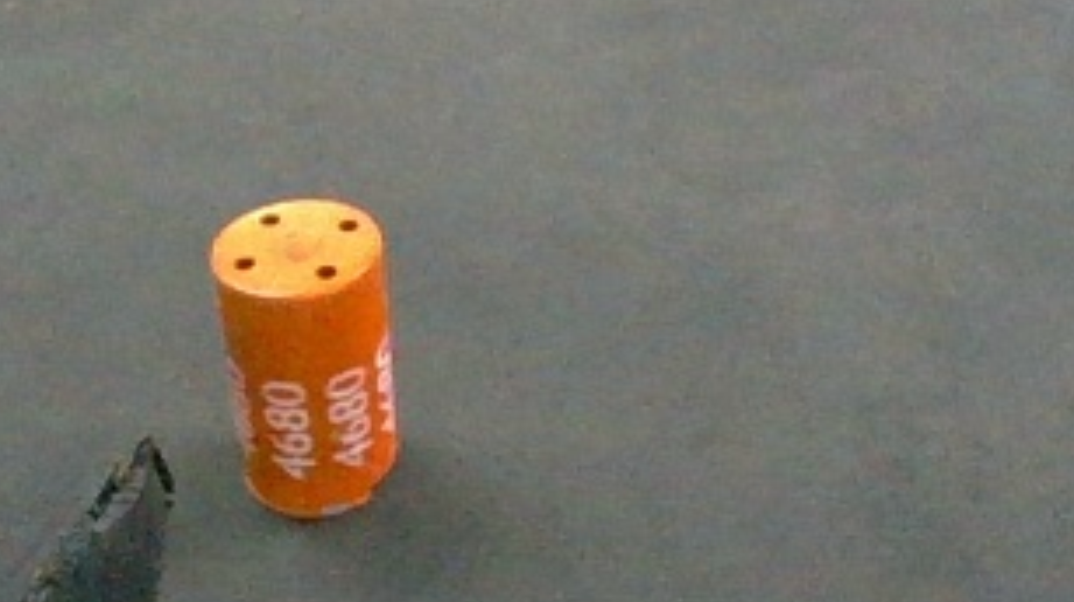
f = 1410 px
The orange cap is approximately 1.7 inches in width.
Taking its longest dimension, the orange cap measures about 3.5 inches.
